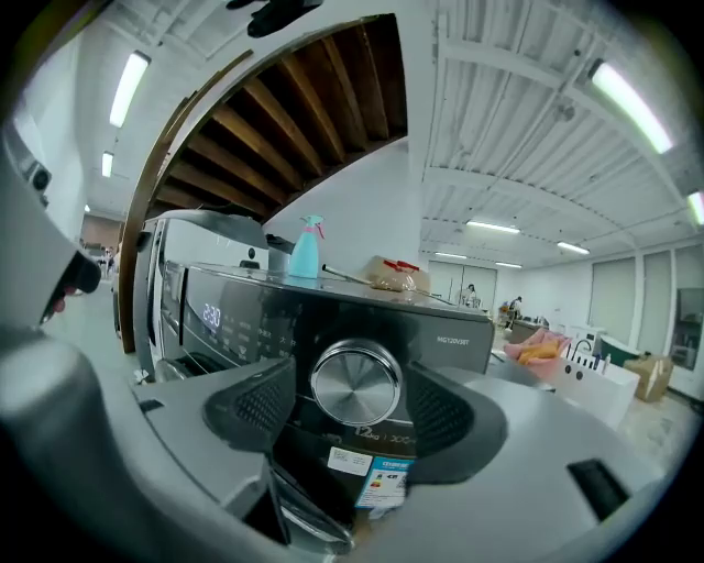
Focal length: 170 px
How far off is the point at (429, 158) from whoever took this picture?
roughly 5.5 feet
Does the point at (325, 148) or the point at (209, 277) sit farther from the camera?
the point at (325, 148)
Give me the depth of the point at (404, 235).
roughly 5.6 feet
